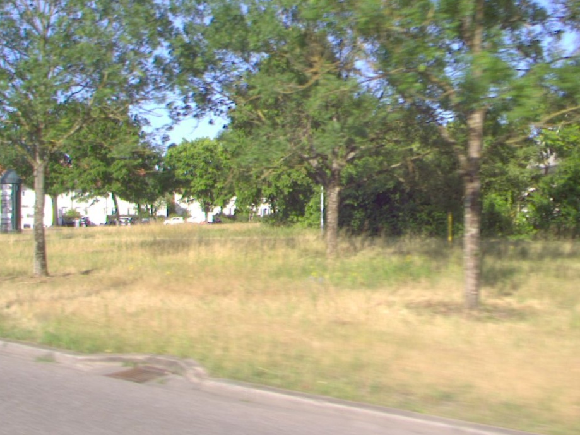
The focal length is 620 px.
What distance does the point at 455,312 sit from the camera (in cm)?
1035

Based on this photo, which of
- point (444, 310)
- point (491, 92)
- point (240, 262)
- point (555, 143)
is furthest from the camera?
point (555, 143)

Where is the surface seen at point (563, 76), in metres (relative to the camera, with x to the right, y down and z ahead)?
(3.58, -1.78, 7.81)

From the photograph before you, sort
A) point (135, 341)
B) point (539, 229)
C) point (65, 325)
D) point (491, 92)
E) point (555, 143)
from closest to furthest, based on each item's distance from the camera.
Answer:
point (491, 92)
point (135, 341)
point (65, 325)
point (555, 143)
point (539, 229)

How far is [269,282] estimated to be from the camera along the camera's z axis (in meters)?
13.4

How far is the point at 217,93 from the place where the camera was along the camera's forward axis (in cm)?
1979

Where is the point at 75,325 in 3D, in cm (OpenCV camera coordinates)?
(-300, 147, 909)

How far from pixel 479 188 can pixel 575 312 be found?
8.35 ft

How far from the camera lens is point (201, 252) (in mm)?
19800

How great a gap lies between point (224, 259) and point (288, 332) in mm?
9853

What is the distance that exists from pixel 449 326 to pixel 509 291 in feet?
14.5

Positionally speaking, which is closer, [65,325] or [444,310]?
[65,325]

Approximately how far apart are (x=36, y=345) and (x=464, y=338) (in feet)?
17.2

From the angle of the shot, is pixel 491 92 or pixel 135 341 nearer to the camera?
pixel 491 92

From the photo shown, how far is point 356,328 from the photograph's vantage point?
807 centimetres

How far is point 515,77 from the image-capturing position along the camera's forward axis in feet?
23.7

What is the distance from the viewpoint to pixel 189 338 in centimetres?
764

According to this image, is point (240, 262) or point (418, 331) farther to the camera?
point (240, 262)

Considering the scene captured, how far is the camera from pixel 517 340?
24.6ft

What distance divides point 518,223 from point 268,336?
2457 cm

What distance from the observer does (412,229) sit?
32.3 metres

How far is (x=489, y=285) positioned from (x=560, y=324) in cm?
395

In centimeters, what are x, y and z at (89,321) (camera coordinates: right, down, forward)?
(-290, 146, 940)
